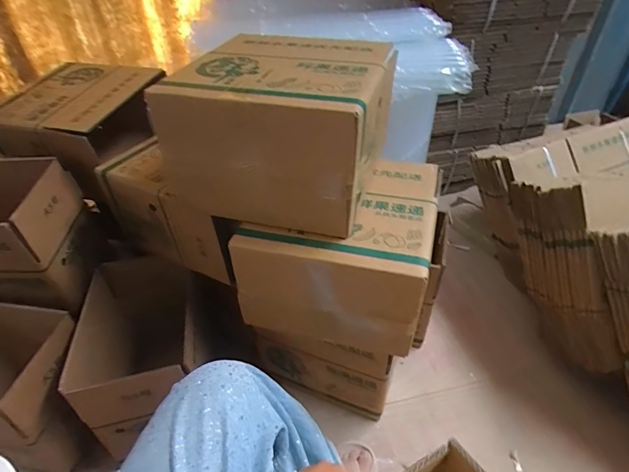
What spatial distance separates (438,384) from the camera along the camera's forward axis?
3.097 ft

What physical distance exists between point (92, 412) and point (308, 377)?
0.41 meters

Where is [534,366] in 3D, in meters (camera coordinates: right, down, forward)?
(0.530, 0.312, 0.965)

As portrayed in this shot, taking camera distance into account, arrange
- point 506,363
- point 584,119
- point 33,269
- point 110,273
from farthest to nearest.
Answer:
point 584,119 > point 506,363 > point 110,273 > point 33,269

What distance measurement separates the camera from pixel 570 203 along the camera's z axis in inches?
34.02

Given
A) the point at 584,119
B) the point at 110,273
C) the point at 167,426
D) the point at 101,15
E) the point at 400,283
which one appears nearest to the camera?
the point at 167,426

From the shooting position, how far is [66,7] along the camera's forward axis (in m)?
1.19

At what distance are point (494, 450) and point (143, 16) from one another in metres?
1.43

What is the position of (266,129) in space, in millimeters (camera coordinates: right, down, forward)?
(-67, -149, 560)

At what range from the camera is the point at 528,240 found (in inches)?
39.04

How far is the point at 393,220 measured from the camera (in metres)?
0.64

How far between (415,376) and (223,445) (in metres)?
0.64

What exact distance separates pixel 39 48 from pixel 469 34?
1.27 metres

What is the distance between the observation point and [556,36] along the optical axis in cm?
122.5

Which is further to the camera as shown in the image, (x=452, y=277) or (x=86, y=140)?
(x=452, y=277)

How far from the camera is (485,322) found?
1.07 meters

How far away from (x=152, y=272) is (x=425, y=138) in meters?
0.78

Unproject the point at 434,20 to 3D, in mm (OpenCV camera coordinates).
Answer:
(304, -549, 1020)

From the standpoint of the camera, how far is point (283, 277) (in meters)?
0.64

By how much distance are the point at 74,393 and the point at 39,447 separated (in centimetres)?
15.2

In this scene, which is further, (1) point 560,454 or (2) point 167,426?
(1) point 560,454

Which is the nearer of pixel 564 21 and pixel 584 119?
pixel 564 21

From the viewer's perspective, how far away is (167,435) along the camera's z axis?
1.427 ft
